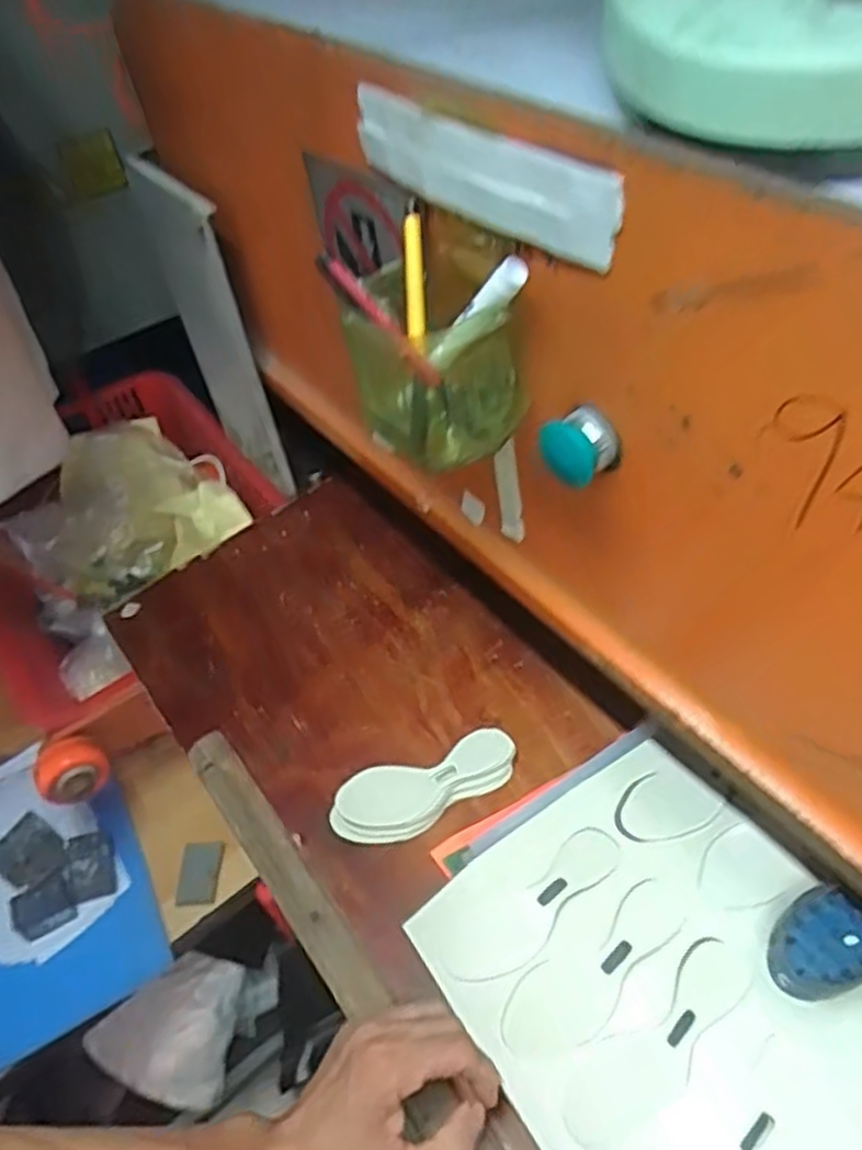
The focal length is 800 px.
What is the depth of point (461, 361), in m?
0.401
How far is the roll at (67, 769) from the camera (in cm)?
73.1
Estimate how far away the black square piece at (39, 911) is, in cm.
78.8
